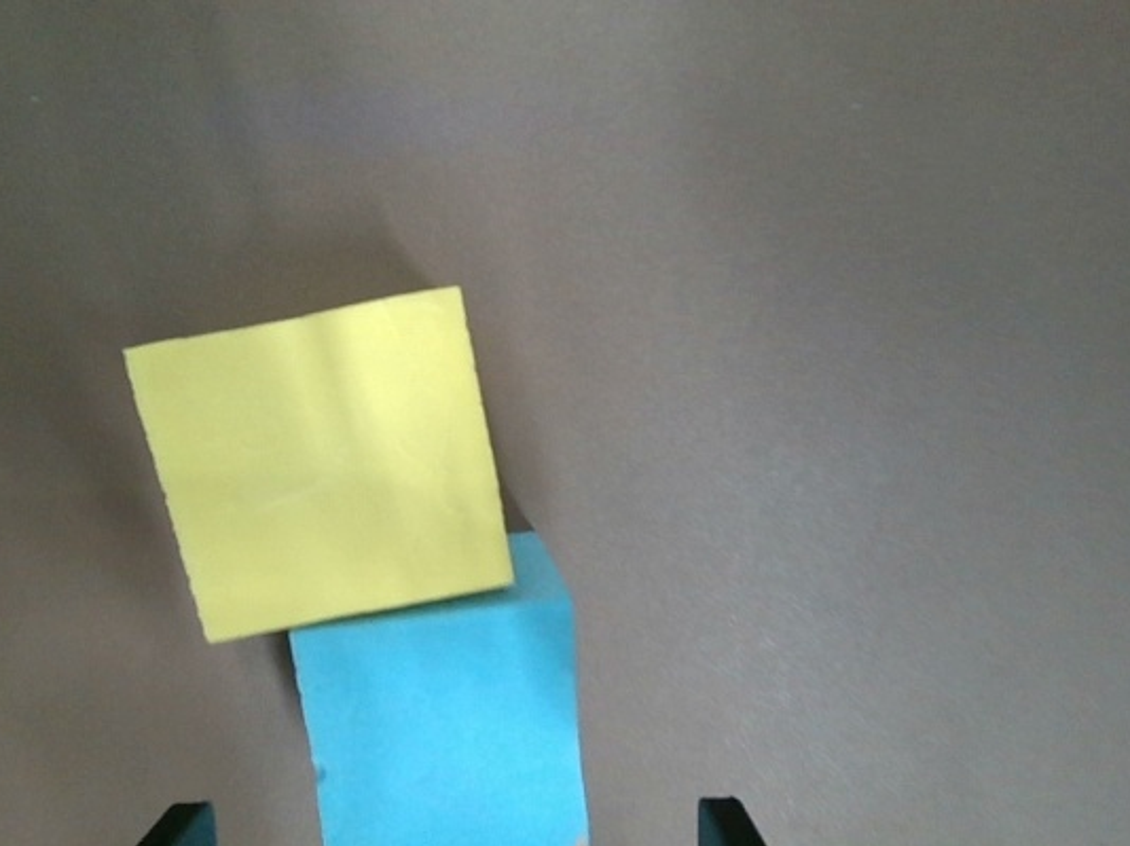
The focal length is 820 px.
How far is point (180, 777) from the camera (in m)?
0.241
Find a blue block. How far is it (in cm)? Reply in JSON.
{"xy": [439, 707], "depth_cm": 17.4}
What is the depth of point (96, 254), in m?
0.208
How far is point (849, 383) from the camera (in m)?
0.222
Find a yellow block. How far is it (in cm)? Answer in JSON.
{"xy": [322, 453], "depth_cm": 15.7}
